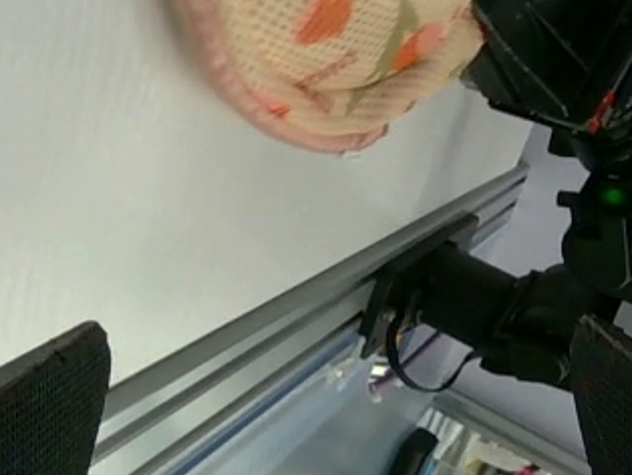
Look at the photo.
### i need the depth for point column 323, row 121
[centimetres] A rough figure will do. Say it as you would aloud.
Twenty-five centimetres

### Point column 288, row 401 closer than point column 266, row 9? Reply YES or NO.
NO

### Estimate how far from the lens point column 252, row 210 is. [centimetres] A rough figure will do. Say it as you would aloud.
Thirty-one centimetres

### Between point column 262, row 333 and point column 556, row 162, which is at greater depth?
Point column 556, row 162

### What's the camera's distance to point column 97, row 272, in centimetres? A rough figure will do. Say it as you would aloud.
Twenty-four centimetres

### dist point column 252, row 210 to point column 323, row 121, in centimetres? A rough figure will do. Say it as you would aloud.
Seven centimetres

